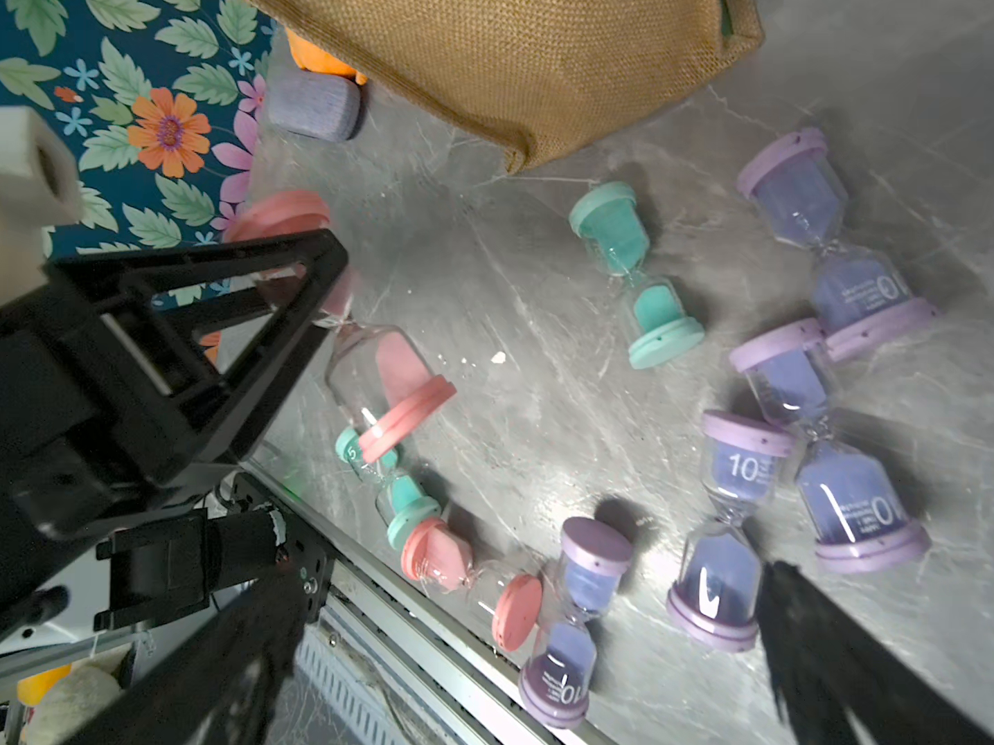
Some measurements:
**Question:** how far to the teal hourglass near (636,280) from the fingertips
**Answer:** ~23.6 cm

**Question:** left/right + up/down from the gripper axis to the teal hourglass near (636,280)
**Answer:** right by 7.7 cm and down by 2.3 cm

